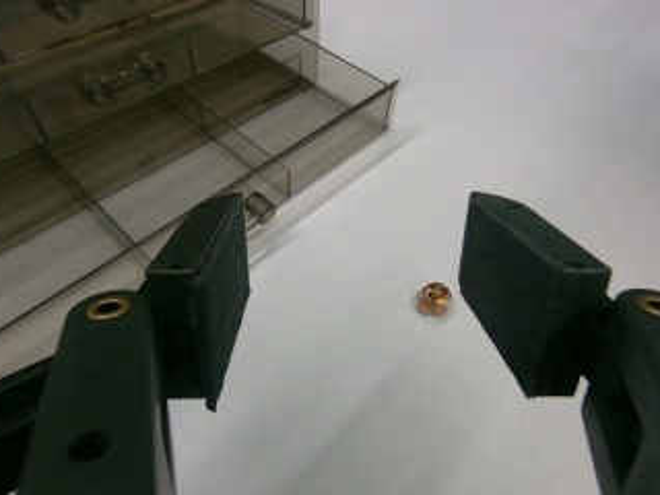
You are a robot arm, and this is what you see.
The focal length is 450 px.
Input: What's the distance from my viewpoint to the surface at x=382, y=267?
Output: 0.192 m
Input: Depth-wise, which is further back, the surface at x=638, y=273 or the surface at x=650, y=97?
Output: the surface at x=650, y=97
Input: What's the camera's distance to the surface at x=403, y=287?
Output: 0.185 m
